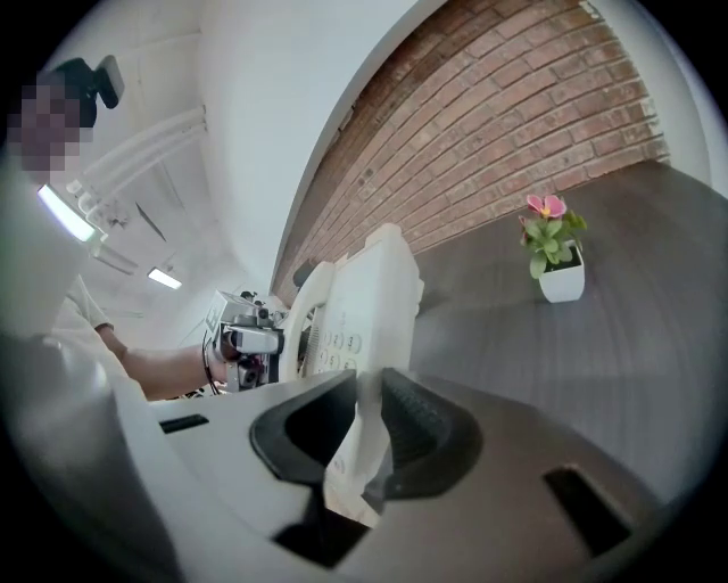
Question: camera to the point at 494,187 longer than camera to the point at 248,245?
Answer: No.

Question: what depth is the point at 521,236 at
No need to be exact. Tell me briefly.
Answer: The camera is separated from the point at 521,236 by 35 cm.

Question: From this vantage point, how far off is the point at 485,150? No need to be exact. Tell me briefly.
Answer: In camera coordinates, the point at 485,150 has a depth of 40 cm.

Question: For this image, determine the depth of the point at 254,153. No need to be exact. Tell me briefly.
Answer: Along the camera's viewing axis, the point at 254,153 is 80 cm out.

